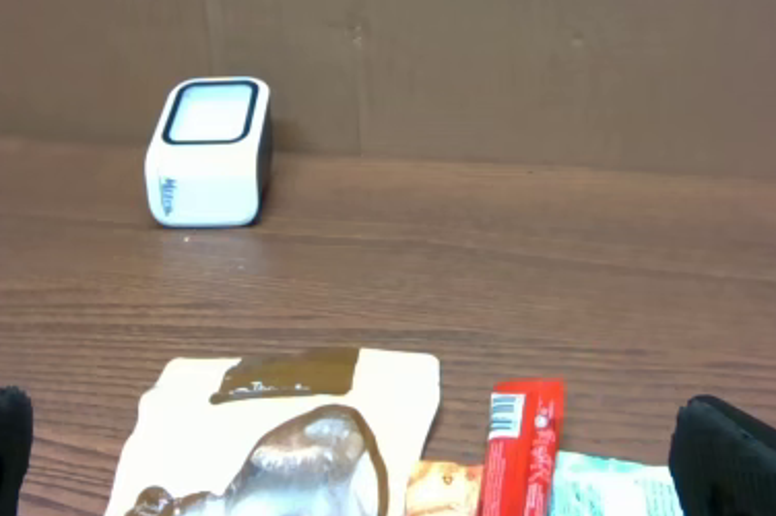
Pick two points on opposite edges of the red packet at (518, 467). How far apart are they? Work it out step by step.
True size: about 2.6 cm
Endpoints: (485, 463), (552, 472)
Size in the image = sqrt((552 - 485)^2 + (472 - 463)^2) = 68 px
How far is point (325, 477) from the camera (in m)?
0.283
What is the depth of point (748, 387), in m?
0.348
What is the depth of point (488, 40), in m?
0.579
